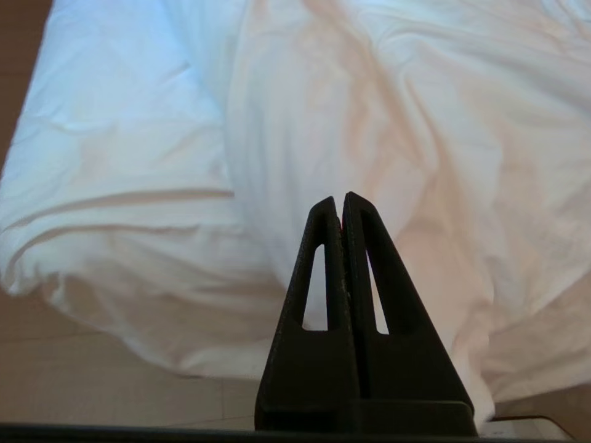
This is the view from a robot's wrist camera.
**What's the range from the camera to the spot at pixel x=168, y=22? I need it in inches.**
Approx. 17.0 in.

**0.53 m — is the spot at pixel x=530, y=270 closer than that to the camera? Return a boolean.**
True

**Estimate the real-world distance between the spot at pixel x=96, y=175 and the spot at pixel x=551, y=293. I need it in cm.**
Approx. 41.0 cm.

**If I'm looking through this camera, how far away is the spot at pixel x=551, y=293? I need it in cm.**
Approx. 35.4 cm.

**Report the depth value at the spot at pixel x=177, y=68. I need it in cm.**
Approx. 39.3 cm.

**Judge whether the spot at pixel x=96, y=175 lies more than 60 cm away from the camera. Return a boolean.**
False

